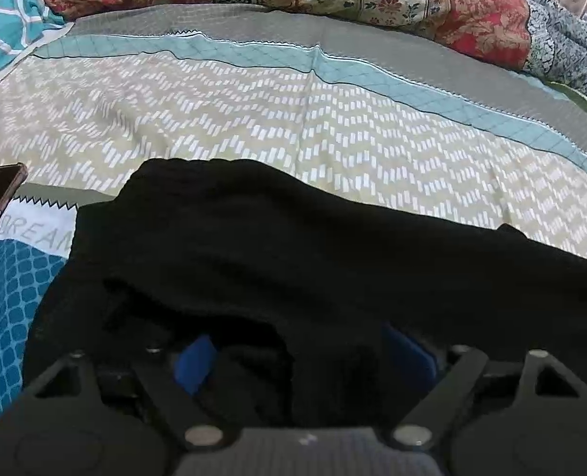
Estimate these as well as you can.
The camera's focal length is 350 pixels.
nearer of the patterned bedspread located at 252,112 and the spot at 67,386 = spot at 67,386
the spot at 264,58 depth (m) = 0.417
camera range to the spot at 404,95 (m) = 0.420
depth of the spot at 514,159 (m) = 0.370
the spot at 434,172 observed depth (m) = 0.321
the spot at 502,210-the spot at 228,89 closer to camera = spot at 502,210
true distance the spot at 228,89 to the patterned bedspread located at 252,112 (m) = 0.063
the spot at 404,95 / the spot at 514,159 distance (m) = 0.166
